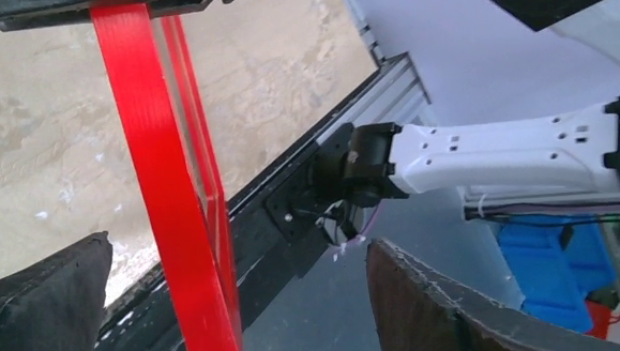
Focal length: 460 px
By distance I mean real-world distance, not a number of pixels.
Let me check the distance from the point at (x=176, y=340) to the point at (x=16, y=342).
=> 42.2 cm
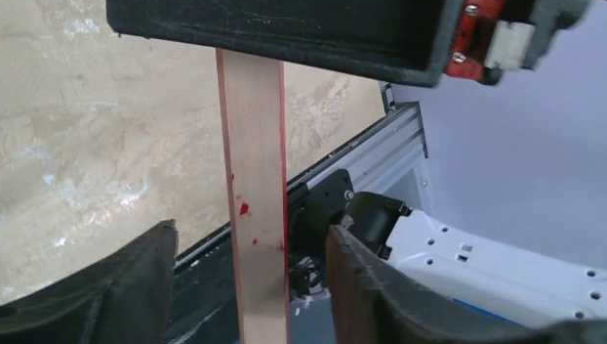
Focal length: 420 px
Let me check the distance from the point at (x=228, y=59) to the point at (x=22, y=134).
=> 28.4 cm
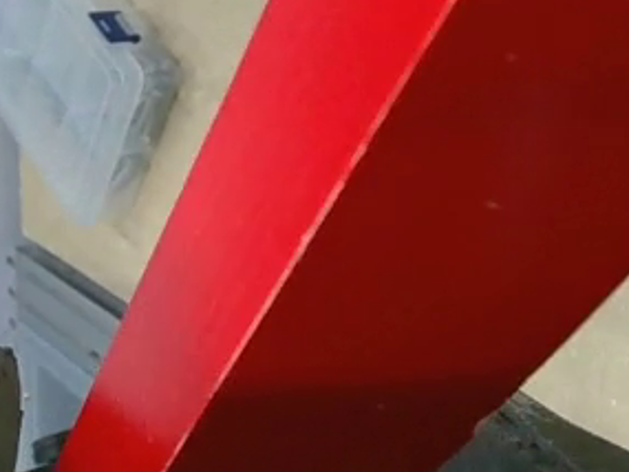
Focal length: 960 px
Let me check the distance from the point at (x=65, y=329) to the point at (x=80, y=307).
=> 3.5 cm
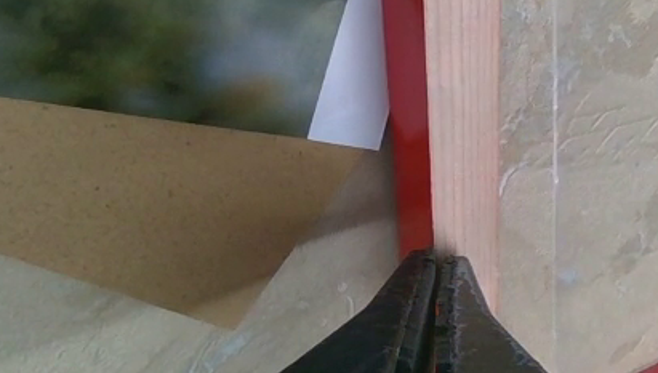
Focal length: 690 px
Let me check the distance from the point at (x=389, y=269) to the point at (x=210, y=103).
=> 6.4 cm
